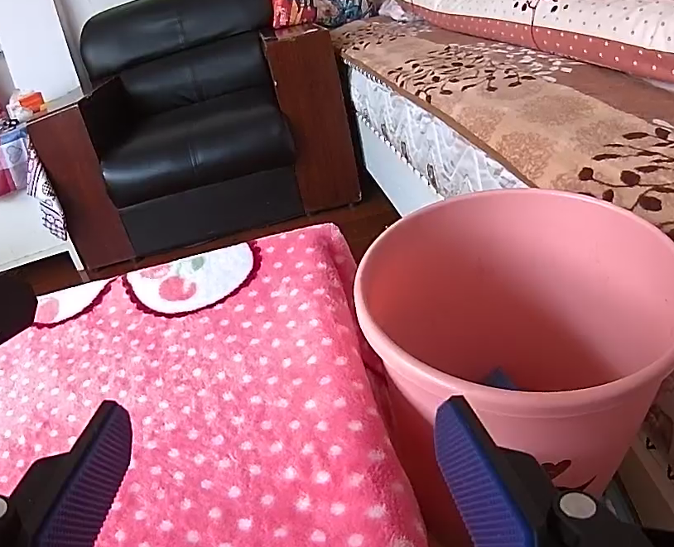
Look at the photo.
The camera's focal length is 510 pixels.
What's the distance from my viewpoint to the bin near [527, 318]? 42.5cm
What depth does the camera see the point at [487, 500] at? 8.4cm
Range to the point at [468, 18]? 103.9cm
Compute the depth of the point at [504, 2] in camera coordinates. 89.5cm
